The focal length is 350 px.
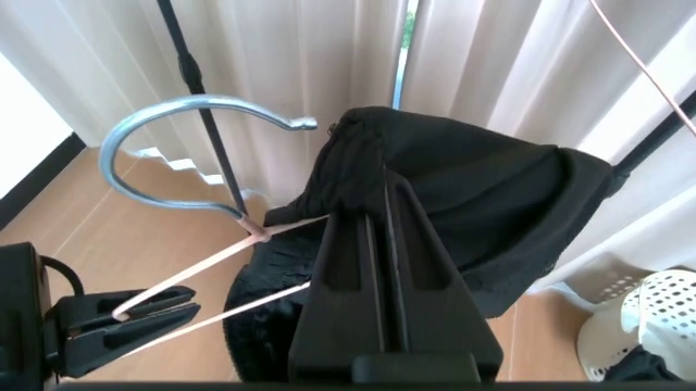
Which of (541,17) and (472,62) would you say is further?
(472,62)

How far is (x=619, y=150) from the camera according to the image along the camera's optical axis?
679 mm

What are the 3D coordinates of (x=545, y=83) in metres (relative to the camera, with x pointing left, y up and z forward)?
(-0.377, 0.216, 0.665)

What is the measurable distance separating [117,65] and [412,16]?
926 millimetres

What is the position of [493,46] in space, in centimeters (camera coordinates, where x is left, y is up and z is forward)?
(-25.5, 26.4, 61.3)

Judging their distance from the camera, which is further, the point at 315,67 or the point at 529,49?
the point at 315,67

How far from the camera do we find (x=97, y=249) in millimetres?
1350

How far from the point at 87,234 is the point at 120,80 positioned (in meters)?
0.665

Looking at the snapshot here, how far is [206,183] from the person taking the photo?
5.054 ft

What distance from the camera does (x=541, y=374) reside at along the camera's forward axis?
1.142 meters

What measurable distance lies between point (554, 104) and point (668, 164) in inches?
9.87

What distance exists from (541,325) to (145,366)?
1.340 metres

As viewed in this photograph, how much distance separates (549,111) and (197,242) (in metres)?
1.261

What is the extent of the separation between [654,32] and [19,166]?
194.1 centimetres

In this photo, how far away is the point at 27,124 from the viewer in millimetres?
1358

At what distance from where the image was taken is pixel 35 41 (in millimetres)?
1096

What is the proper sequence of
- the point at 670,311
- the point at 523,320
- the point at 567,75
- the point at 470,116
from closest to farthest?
the point at 567,75 → the point at 470,116 → the point at 670,311 → the point at 523,320

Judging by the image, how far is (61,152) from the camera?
1.527 meters

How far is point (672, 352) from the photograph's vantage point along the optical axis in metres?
1.113

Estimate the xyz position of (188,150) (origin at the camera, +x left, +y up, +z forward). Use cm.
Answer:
(60.7, 17.5, 133.8)

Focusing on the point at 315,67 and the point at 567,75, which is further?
the point at 315,67

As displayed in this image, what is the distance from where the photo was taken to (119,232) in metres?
1.397

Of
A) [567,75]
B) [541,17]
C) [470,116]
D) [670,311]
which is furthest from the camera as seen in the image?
[670,311]
